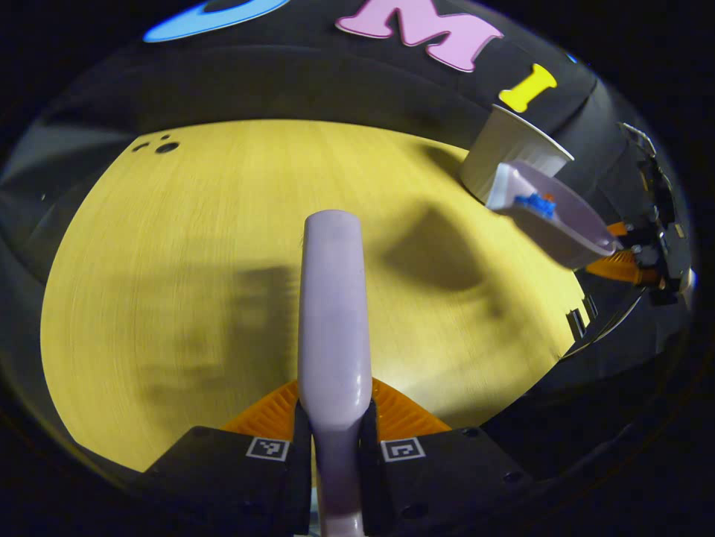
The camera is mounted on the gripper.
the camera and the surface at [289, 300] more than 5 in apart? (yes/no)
yes
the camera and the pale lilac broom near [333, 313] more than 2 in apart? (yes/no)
yes
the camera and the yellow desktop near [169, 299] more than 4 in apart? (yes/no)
yes
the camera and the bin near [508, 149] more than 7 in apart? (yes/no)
yes
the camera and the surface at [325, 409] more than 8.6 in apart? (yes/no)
no
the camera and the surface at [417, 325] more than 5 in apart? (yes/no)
yes
